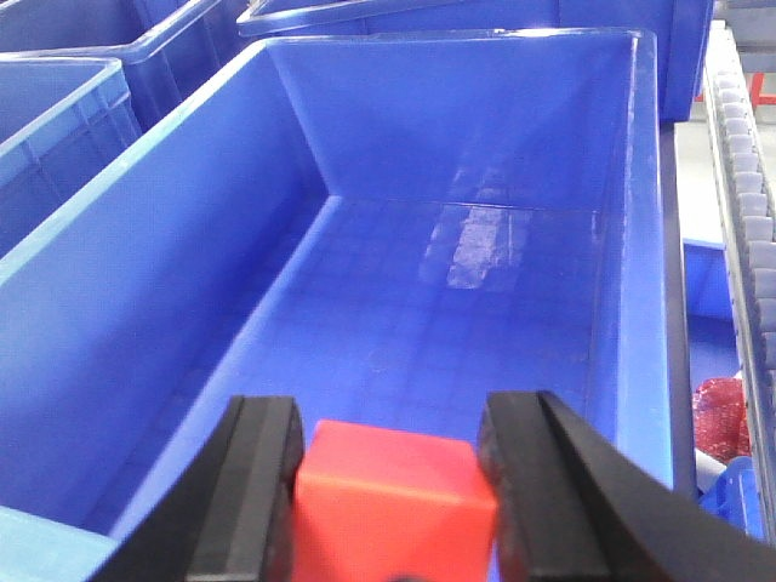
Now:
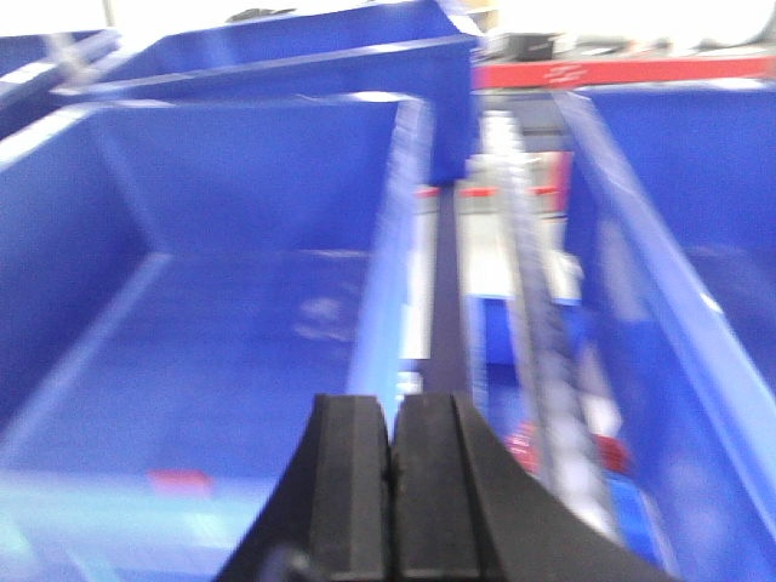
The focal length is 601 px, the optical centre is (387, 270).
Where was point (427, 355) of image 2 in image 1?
hidden
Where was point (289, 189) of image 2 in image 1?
[476, 135]
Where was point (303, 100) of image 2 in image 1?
[506, 30]
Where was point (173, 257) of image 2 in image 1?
[344, 201]
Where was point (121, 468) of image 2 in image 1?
hidden
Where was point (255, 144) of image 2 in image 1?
[443, 83]
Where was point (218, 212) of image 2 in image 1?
[395, 157]
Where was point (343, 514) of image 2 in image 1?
on the gripper
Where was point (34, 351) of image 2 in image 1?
[220, 302]
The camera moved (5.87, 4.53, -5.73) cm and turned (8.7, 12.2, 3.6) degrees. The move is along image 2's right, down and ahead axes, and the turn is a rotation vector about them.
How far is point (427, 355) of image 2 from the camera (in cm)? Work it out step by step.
In image 1: hidden, so can't triangulate
Estimated depth ≈ 48.8 cm
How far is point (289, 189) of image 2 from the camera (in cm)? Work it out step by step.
In image 1: (476, 135)
Lens distortion: small
With the camera's turn undone = (476, 135) rotated by (-8.7, -12.2, -3.6) degrees = (341, 228)
Parallax in x = 341 − 289 = 52 px
Pixels from centre = 341 − 387 = -46 px
Depth = (focal length × move right − pixels from centre × move ahead) / parallax = (601 × 5.87 − (-46) × (-5.73)) / 52 = (3527.87 − 263.58) / 52 = 3264.29 / 52 = 62.8 cm
